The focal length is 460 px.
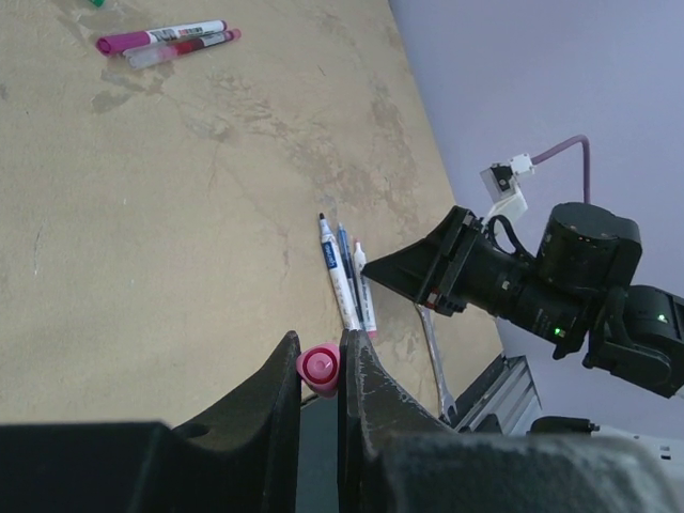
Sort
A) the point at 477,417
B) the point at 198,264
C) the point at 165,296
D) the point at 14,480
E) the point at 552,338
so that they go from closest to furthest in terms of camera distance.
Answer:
the point at 14,480, the point at 165,296, the point at 198,264, the point at 552,338, the point at 477,417

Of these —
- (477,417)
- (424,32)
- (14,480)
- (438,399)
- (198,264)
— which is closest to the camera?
(14,480)

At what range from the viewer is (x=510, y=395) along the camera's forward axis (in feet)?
2.353

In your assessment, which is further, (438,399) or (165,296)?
(438,399)

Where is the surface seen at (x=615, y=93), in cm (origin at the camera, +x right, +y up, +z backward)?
(40.3, 24.1, -66.3)

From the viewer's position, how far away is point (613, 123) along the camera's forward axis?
0.669 m

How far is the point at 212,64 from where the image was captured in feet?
1.388

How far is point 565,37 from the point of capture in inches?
27.28

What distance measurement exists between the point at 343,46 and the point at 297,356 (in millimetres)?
591

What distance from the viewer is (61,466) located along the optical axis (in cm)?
3.3

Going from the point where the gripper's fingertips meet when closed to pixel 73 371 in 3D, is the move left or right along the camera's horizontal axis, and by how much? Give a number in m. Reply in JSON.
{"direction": "left", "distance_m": 0.153}

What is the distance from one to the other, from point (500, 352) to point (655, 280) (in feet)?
0.832

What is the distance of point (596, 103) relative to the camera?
67.9 cm

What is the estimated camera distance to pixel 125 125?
338 millimetres

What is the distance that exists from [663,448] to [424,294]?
11.39 inches

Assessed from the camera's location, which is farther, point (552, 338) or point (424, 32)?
point (424, 32)

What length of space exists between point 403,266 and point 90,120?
0.957ft

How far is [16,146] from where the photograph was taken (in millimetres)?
279

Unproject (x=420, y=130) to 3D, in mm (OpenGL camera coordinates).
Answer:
(128, 203, -743)

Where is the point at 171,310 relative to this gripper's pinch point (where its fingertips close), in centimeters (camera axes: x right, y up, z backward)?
(-11.7, -1.3, -17.9)

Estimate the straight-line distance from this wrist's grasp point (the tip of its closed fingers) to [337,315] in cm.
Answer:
31.5

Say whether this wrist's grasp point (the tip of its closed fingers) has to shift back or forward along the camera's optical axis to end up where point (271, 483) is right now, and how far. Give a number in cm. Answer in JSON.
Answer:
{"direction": "back", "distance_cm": 7.5}

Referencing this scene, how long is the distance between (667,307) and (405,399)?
375 mm

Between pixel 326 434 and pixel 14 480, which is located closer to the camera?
pixel 14 480

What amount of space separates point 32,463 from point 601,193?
0.788 metres

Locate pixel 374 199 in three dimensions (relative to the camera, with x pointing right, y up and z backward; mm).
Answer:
(41, 71, -575)

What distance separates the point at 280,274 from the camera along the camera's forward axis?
41.8 cm
